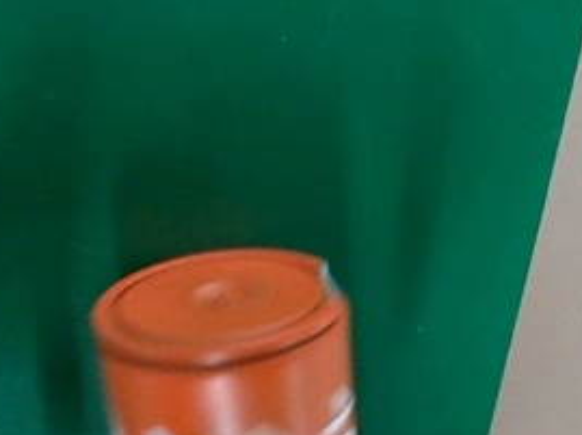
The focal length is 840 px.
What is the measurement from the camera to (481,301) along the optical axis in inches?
7.37

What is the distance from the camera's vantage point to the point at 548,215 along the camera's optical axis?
278 mm

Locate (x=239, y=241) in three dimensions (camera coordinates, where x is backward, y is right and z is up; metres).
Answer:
(-0.167, -0.010, -0.005)

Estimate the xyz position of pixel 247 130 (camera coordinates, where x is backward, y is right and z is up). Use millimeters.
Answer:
(-161, -8, 16)

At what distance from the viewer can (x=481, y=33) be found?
16.8 centimetres

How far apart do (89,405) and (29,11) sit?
0.08m

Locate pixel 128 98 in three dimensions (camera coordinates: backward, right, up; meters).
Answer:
(-0.154, -0.029, 0.021)

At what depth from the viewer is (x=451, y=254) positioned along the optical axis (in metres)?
0.18

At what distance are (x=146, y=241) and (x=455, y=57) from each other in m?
0.07

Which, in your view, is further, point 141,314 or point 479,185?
point 479,185

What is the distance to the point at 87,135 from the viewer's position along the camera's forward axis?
0.504ft

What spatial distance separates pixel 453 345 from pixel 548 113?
5.5cm

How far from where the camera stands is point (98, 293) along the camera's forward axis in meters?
0.16

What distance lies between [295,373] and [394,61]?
6.6cm

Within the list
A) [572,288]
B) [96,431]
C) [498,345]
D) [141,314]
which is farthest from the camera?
[572,288]

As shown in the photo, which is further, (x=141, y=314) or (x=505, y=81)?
(x=505, y=81)

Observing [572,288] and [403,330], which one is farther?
[572,288]

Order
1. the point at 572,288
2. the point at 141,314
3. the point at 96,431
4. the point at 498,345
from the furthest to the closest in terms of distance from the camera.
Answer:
the point at 572,288, the point at 498,345, the point at 96,431, the point at 141,314

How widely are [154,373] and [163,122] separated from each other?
48mm

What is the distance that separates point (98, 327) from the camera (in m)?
0.15

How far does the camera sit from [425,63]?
167 millimetres

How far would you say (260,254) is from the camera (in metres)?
0.17

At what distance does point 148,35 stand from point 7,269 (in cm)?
5.1
